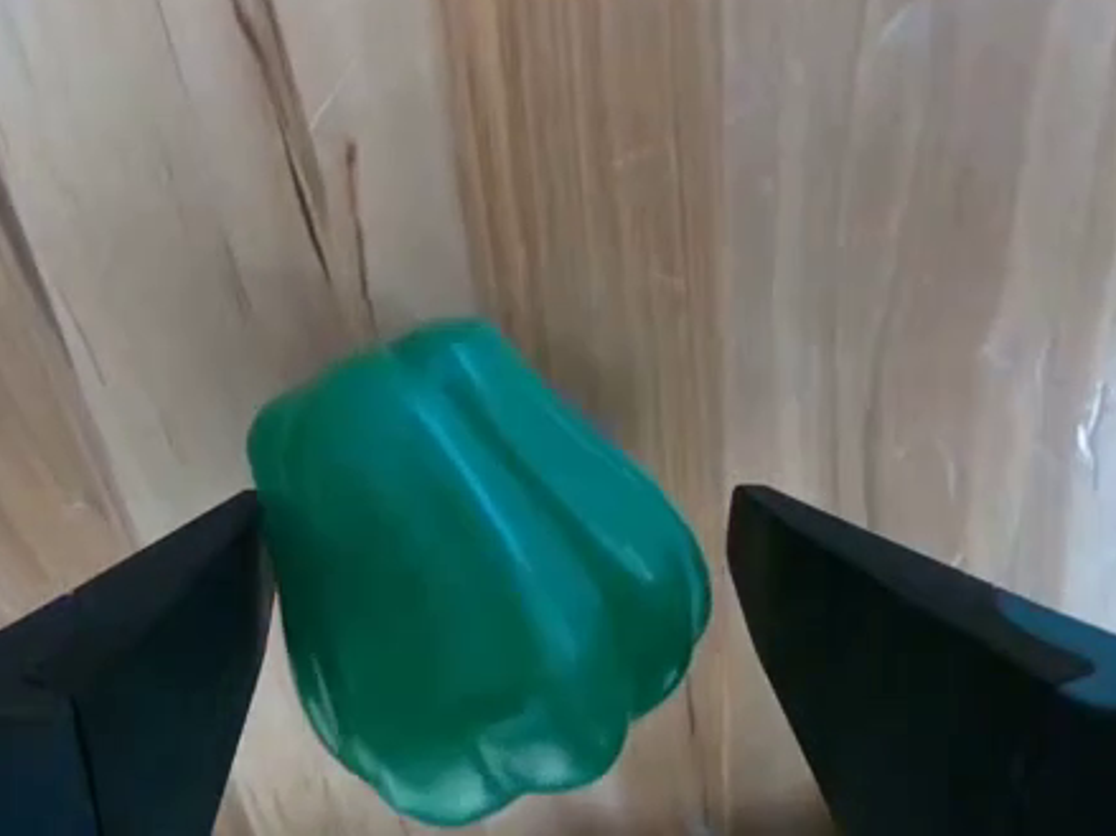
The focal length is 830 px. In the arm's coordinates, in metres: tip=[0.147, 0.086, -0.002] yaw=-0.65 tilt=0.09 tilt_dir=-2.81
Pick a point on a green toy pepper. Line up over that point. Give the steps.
Green toy pepper: pixel (479, 565)
Spot straight below the gripper: (516, 522)
Offset right in the image ≈ -0.004 m
Offset up in the image ≈ 0.009 m (as if seen from straight overhead; perspective puts the point's pixel below the landing spot)
Image right, in the arm's axes = (cos(yaw), sin(yaw)) = (cos(-0.65), sin(-0.65)) = (0.796, -0.605)
Image up, in the arm's axes = (-sin(yaw), cos(yaw)) = (0.605, 0.796)
Move = offset right × image right + offset up × image up = -0.004 × (0.796, -0.605) + 0.009 × (0.605, 0.796) = (0.002, 0.010) m
New position = tip + move = (0.147, 0.086) + (0.002, 0.010) = (0.149, 0.096) m
Distance to move = √(0.002² + 0.010²) = 0.010 m
Lined up to begin with (within 0.02 m)? 0.010 < 0.02, so yes
